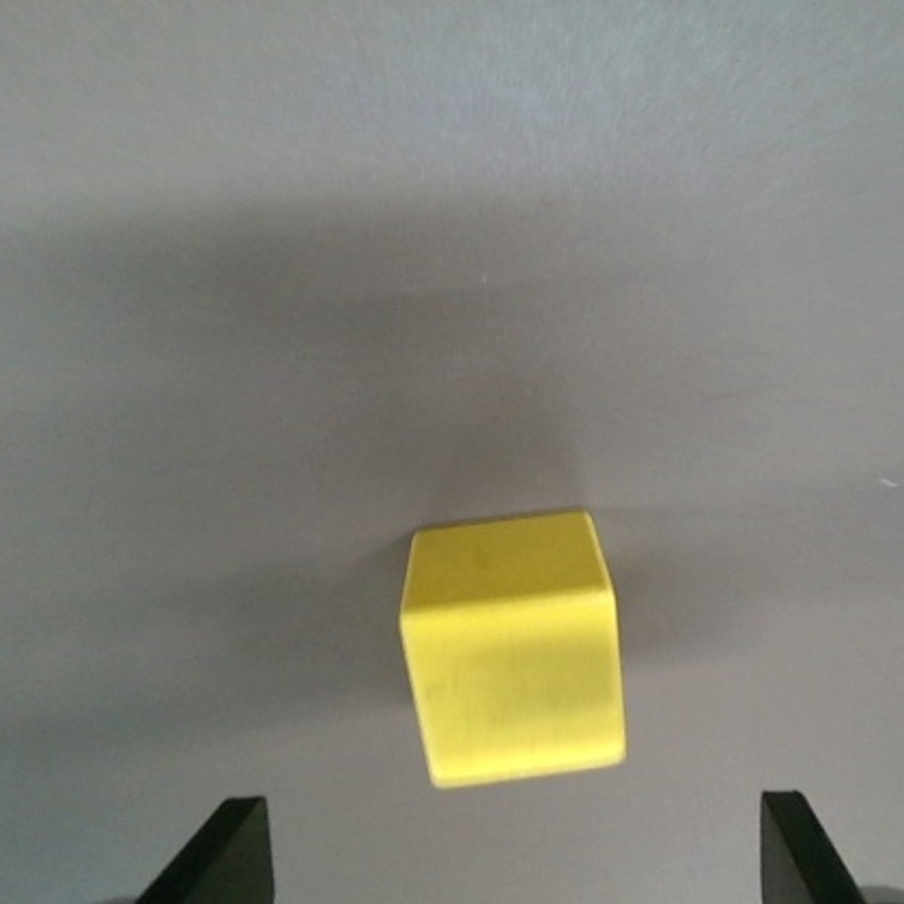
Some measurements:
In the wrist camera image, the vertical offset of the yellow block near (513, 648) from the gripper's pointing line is 24 millimetres up.
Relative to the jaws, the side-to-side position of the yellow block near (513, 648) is 2 millimetres left.
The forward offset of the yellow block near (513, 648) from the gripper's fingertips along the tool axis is 28 millimetres.
